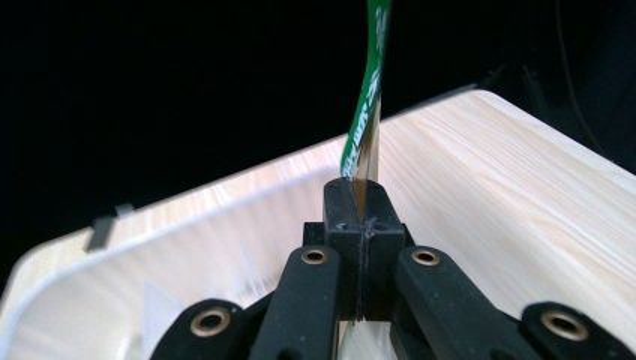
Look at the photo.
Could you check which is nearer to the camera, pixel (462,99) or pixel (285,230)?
pixel (285,230)
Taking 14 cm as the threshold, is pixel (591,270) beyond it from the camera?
yes
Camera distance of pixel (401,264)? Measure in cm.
6.8 cm
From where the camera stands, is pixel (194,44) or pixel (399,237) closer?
pixel (399,237)
